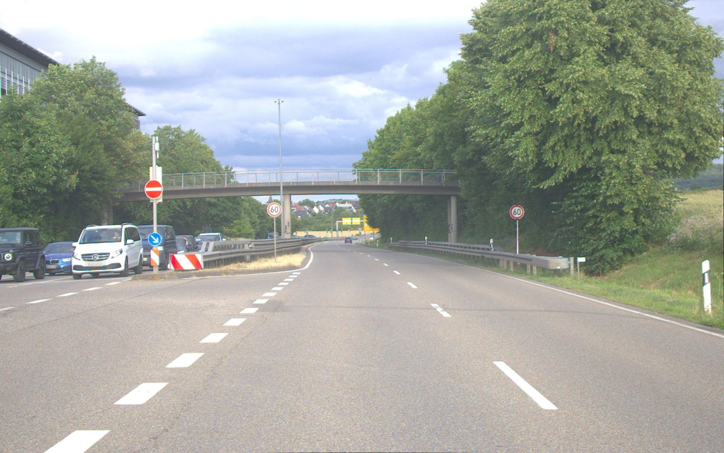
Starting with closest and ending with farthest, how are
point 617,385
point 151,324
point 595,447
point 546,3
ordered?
1. point 595,447
2. point 617,385
3. point 151,324
4. point 546,3

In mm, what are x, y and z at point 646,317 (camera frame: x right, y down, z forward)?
(5087, 1680, 22864)

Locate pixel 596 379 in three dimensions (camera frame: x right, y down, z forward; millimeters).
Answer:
(2479, 1634, 13533)

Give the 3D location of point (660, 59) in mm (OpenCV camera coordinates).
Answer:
(10946, -5873, 47078)

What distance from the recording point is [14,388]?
1252 centimetres

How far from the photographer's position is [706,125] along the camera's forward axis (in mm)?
44522

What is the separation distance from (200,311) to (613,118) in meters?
23.8

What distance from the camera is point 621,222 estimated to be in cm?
4549

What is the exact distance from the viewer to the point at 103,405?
11.2 m

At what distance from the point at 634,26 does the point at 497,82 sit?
7.03m

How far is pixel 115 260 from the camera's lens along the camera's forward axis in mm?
45111

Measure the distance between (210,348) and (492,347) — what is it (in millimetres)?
3681

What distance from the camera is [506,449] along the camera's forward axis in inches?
360

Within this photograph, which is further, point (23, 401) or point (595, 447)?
point (23, 401)

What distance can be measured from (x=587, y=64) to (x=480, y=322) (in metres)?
24.0

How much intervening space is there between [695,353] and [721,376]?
8.40 ft

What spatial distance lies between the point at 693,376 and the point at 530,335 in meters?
5.20

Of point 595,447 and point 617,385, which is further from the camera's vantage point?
point 617,385

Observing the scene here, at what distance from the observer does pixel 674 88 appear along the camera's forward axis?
4453 cm

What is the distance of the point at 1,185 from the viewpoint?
248 ft

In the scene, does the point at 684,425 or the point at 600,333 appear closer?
the point at 684,425

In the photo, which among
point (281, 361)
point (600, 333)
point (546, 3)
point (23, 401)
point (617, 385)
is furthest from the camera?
point (546, 3)

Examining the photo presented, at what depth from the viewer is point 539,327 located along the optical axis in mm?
20376
